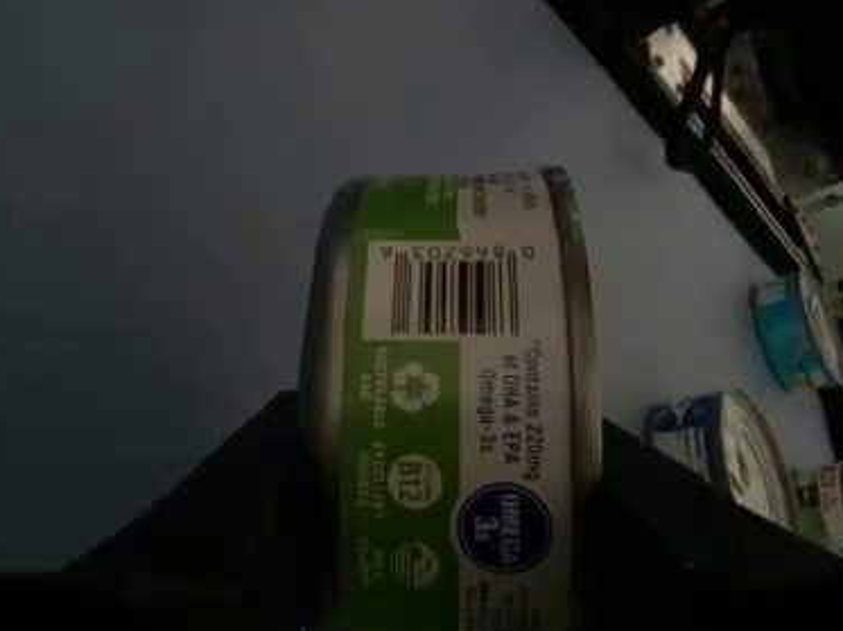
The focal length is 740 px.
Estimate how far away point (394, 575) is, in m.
0.085
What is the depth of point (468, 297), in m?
0.088
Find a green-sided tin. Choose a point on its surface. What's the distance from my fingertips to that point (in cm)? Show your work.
Where the fingertips would meet: at (409, 422), depth: about 10.9 cm
Green-sided tin: at (450, 383), depth: about 8.5 cm
Forward = object depth - fingertip depth = 8.5 - 10.9 = -2.4 cm
Right of the fingertips: about 0.2 cm
Down from the fingertips: about -0.9 cm
Total distance = sqrt(forward^2 + right^2 + down^2) = sqrt((-2.4)^2 + 0.2^2 + (-0.9)^2) = 2.6 cm
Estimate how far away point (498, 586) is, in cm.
8.3
